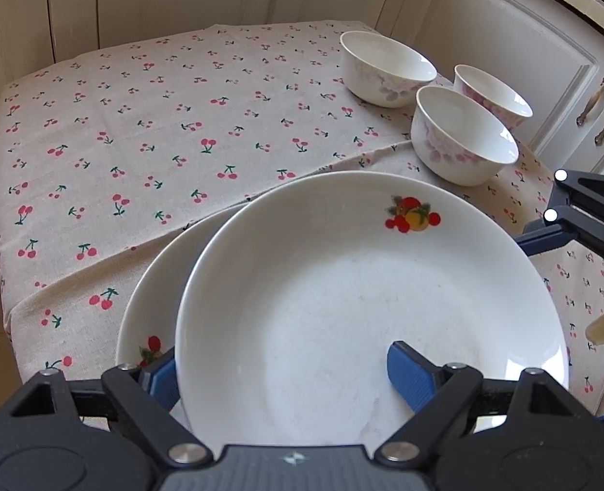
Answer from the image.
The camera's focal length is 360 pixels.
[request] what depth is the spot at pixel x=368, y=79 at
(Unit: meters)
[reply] Around 0.323 m.
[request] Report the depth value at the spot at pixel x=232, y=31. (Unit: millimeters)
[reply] Somewhere near 409 mm.
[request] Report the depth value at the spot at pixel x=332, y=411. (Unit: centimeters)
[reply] Roughly 14.1 cm.
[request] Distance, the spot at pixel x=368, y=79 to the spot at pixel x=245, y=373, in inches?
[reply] My estimate is 11.7 in.
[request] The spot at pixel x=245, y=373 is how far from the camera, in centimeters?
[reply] Roughly 14.0 cm.
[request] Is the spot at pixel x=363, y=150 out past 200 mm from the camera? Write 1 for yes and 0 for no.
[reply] 1
